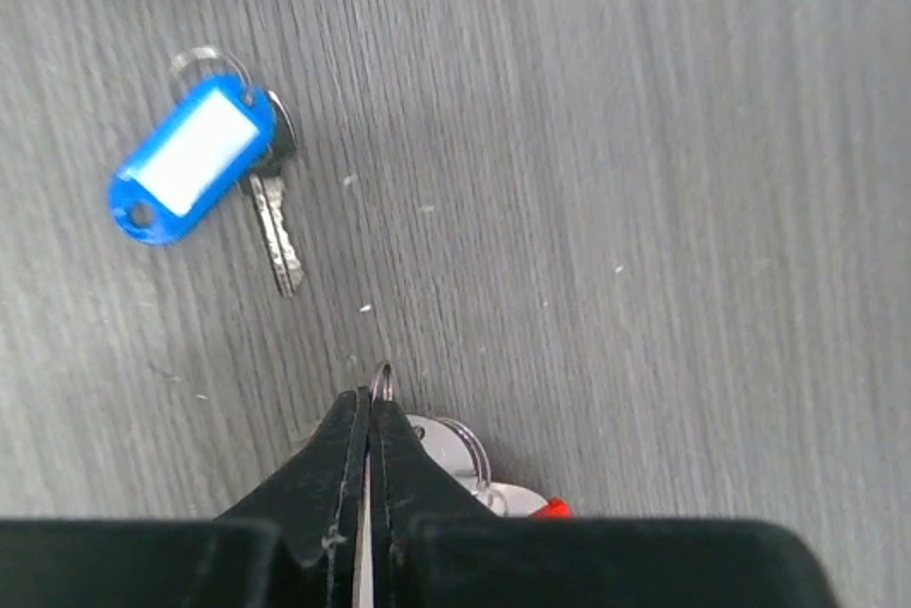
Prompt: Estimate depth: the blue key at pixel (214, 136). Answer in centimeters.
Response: The blue key at pixel (214, 136) sits about 16.4 cm away.

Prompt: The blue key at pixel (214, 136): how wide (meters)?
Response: Something like 0.022 m.

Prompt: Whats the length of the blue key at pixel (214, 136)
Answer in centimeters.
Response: around 4.8 cm

